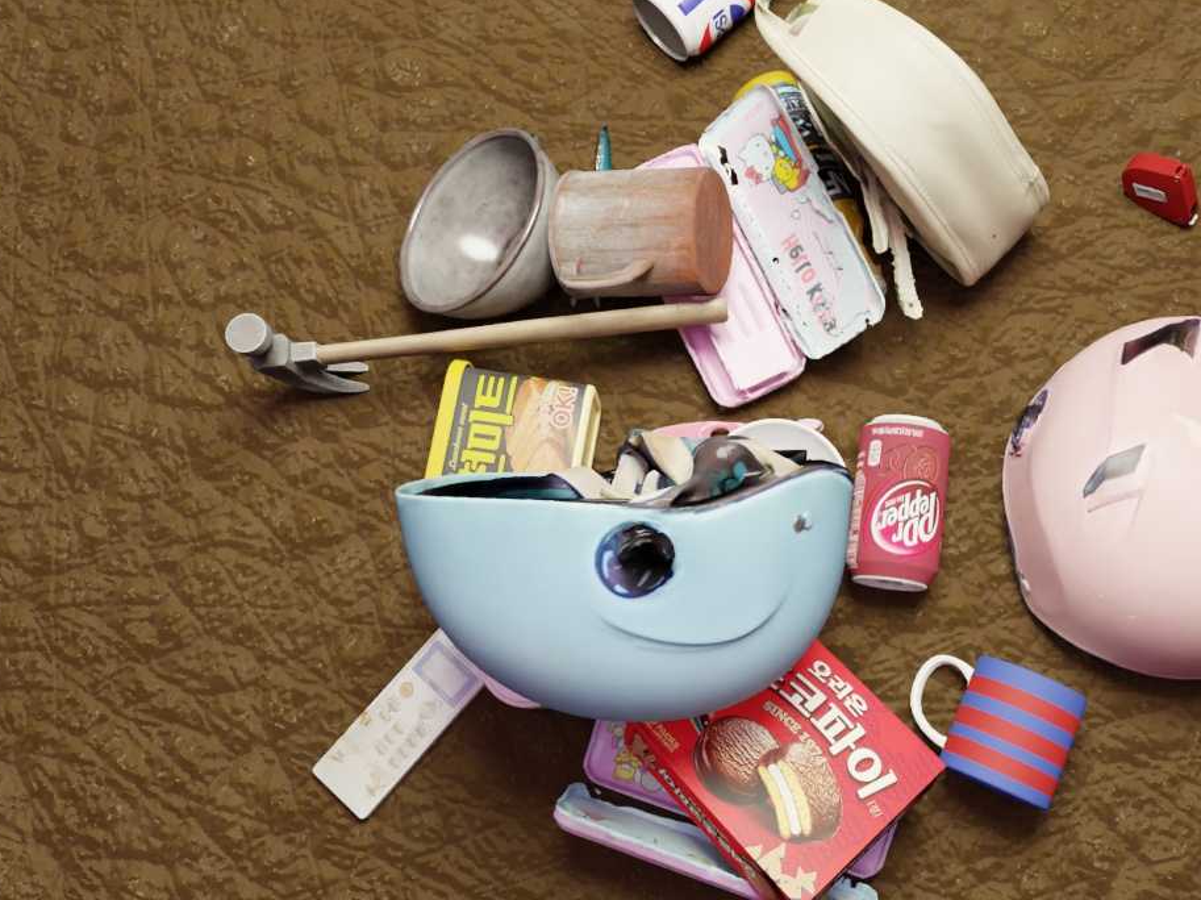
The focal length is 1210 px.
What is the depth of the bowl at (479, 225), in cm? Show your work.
Endpoints: (486, 132), (486, 319)
True size ~ 13.5 cm
Size in pixels = 319 - 132 = 187 px
Depth = focal length * true size / size in pixels = 1210 * 13.5 / 187 = 87.4 cm
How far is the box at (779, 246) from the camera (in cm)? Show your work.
Endpoints: (673, 150), (799, 375)
True size ~ 18.9 cm
Size in pixels = sqrt((799 - 673)**2 + (375 - 150)**2) = 258 px
Depth = focal length * true size / size in pixels = 1210 * 18.9 / 258 = 88.6 cm
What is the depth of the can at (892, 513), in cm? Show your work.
Endpoints: (907, 415), (889, 590)
True size ~ 12.2 cm
Size in pixels = sqrt((907 - 889)**2 + (590 - 415)**2) = 176 px
Depth = focal length * true size / size in pixels = 1210 * 12.2 / 176 = 83.9 cm
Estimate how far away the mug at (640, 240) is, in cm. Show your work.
Endpoints: (548, 234), (733, 234)
True size ~ 12.6 cm
Size in pixels = 733 - 548 = 185 px
Depth = focal length * true size / size in pixels = 1210 * 12.6 / 185 = 82.4 cm
